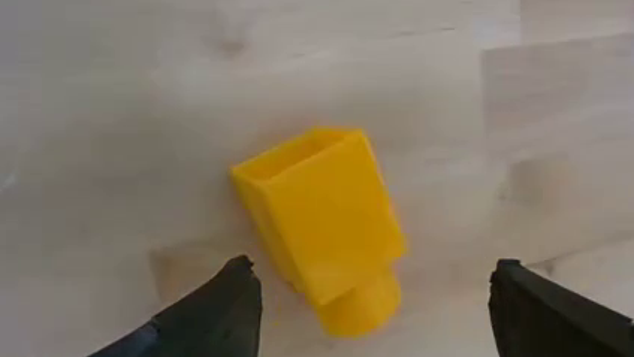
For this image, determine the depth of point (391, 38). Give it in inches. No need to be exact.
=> It's about 6 inches away.
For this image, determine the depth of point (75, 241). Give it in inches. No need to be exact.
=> It's about 5 inches away.
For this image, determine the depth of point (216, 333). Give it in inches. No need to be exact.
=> It's about 3 inches away.
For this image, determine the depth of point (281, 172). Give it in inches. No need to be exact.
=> It's about 5 inches away.
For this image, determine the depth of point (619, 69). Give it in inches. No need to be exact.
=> It's about 8 inches away.
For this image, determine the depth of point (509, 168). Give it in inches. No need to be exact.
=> It's about 7 inches away.
